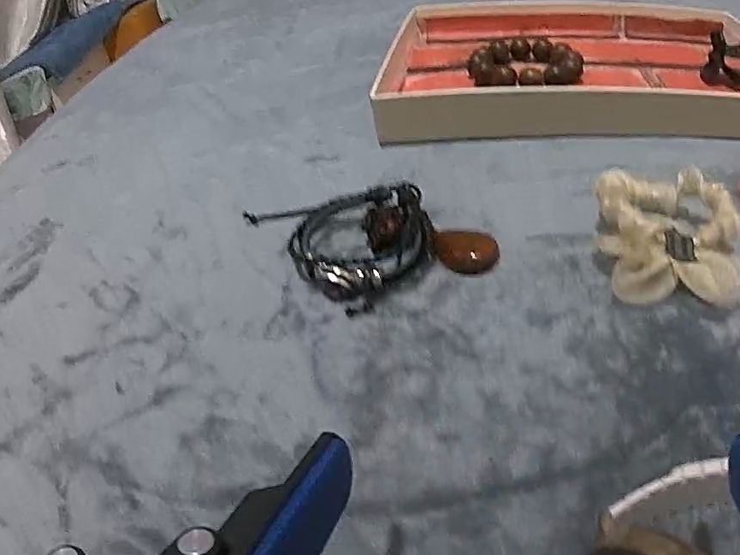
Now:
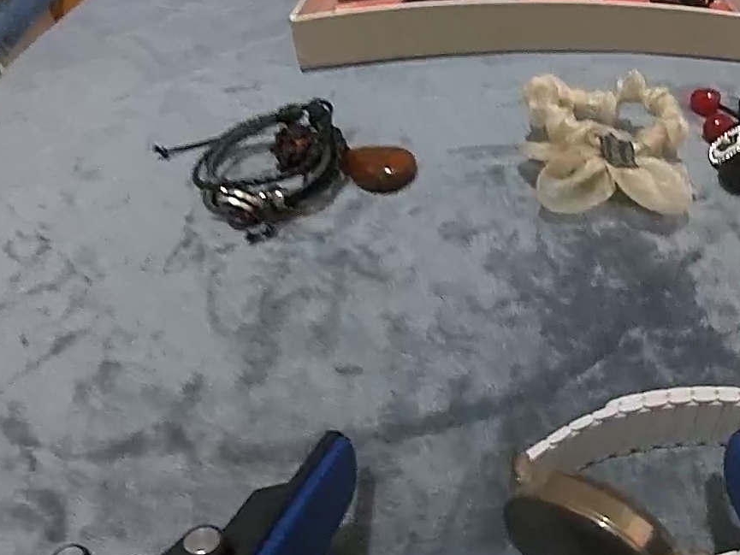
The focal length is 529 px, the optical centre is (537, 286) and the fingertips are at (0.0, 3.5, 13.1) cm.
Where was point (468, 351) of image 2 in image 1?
[554, 424]
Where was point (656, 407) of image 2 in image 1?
[712, 473]
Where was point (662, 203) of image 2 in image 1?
[718, 295]
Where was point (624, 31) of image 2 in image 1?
[680, 117]
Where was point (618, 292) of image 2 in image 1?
[680, 374]
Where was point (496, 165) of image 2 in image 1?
[571, 254]
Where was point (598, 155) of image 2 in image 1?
[663, 250]
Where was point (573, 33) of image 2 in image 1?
[633, 120]
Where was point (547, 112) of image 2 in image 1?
[618, 210]
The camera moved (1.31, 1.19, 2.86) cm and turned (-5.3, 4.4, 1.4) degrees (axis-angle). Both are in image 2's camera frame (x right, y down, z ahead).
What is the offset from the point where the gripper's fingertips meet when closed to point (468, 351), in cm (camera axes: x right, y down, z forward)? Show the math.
In image 1: (554, 424)
Lens distortion: small
With the camera's turn undone = (554, 424) rotated by (5.3, -4.4, -1.4) degrees = (516, 373)
Disparity in x = 516 − 468 = 48 px
Pixels from centre = 516 − 537 = -21 px
Depth = (focal length × move right − pixels from centre × move ahead) ÷ disparity = (529 × 1.31 − (-21) × 2.86) ÷ 48 = (692.99 − (-60.06)) ÷ 48 = 753.05 ÷ 48 = 15.7 cm
Right of the camera = (x − centre x) × depth ÷ focal length = (468 − 537) × 15.7 ÷ 529 = -2.0 cm
Down from the camera = (y − centre y) × depth ÷ focal length = (351 − 286) × 15.7 ÷ 529 = 1.9 cm
From the fingertips = (right, down, depth) − fingertips = (-2.0, 1.9, 15.7) − (0.0, 3.5, 13.1) = (-2.0, -1.6, 2.6) cm
Would closing now pinch that exact spot? no
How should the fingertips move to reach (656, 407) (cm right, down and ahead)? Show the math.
In image 1: (712, 473)
Lens distortion: too large to triangulate
Depth ≈ 12.8 cm
Right of the camera = (x − centre x) × depth ÷ focal length = (656 − 537) × 12.8 ÷ 529 = 2.9 cm
Down from the camera = (y − centre y) × depth ÷ focal length = (407 − 286) × 12.8 ÷ 529 = 2.9 cm
From the fingertips = (right, down, depth) − fingertips = (2.9, 2.9, 12.8) − (0.0, 3.5, 13.1) = (2.9, -0.6, -0.3) cm
Would closing now pinch that exact spot? maybe
